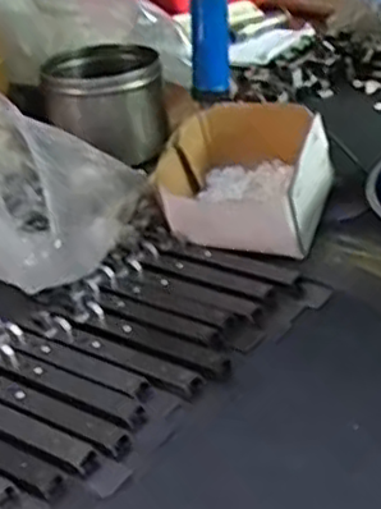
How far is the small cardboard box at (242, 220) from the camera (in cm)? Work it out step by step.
Endpoints: (151, 180), (333, 180)
True span ≈ 17.3 cm
Span in the image = 333 − 151 = 182 px
Focal length ≈ 830 px
Depth = focal length × true span ÷ span in the image = 830 × 17.3 ÷ 182 = 78.9 cm
